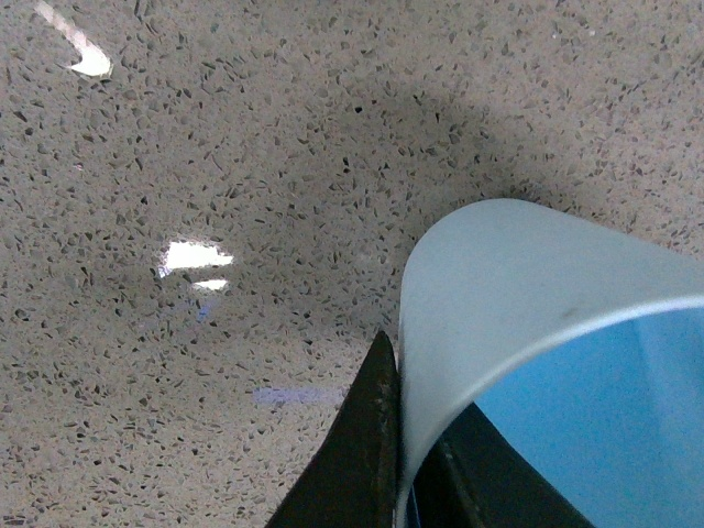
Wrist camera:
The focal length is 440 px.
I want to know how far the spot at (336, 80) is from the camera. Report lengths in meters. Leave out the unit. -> 0.123
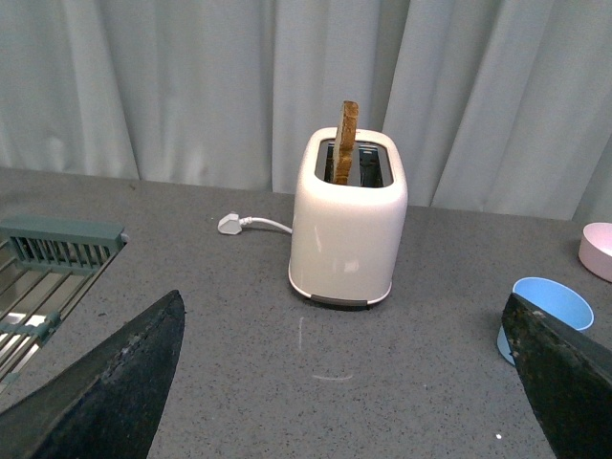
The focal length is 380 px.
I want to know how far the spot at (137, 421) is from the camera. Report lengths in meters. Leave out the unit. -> 0.077
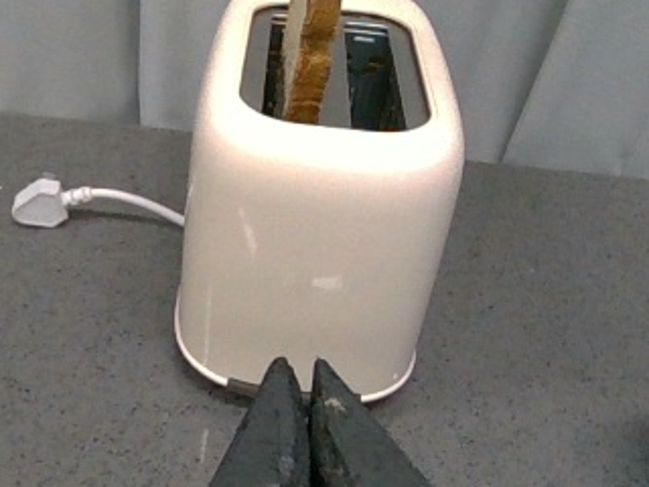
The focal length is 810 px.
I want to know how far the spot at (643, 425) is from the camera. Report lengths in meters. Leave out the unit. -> 0.475
